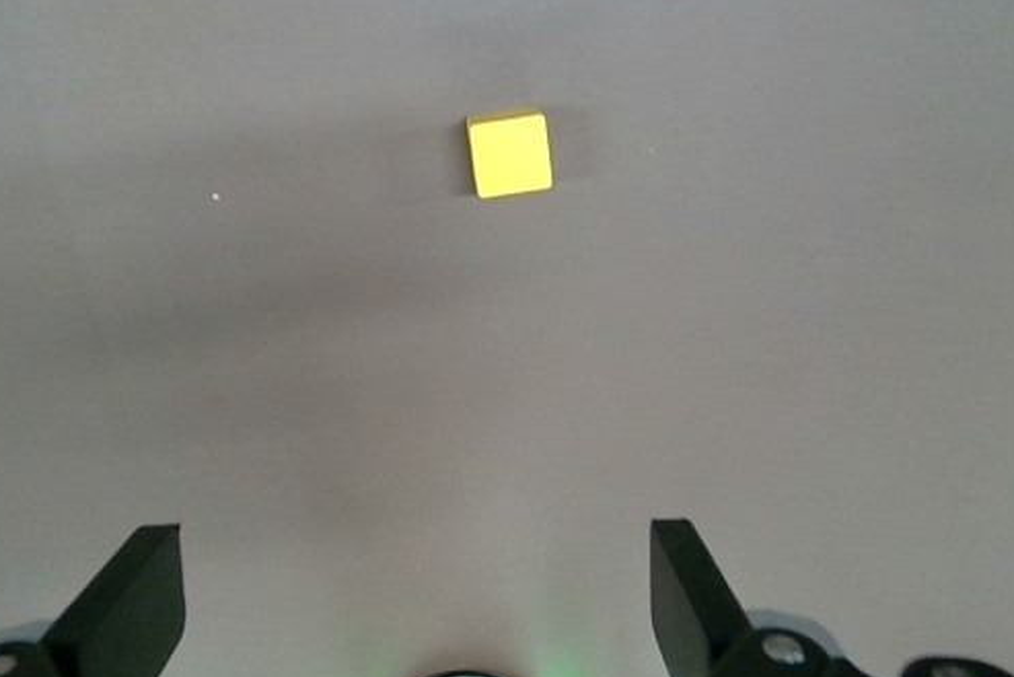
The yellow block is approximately 0.05 metres in width.
